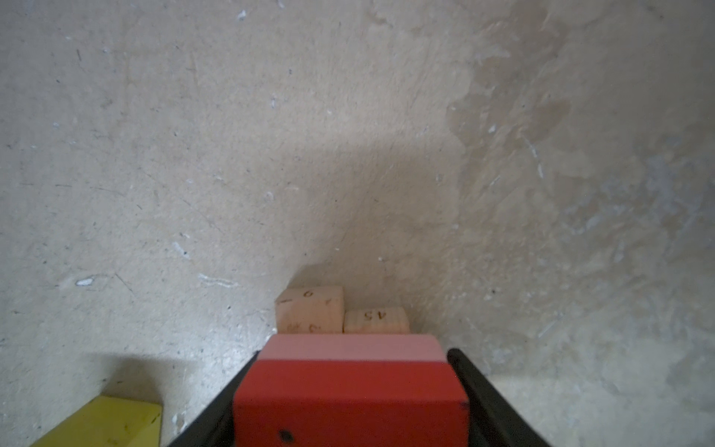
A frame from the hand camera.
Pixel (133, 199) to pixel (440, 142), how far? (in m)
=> 0.129
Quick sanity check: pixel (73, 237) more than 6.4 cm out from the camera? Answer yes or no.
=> yes
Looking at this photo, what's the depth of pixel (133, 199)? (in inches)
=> 4.1
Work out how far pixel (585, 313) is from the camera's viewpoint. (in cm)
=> 10.7
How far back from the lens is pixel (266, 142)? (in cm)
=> 10.2
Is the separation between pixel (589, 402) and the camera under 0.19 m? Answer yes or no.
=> yes
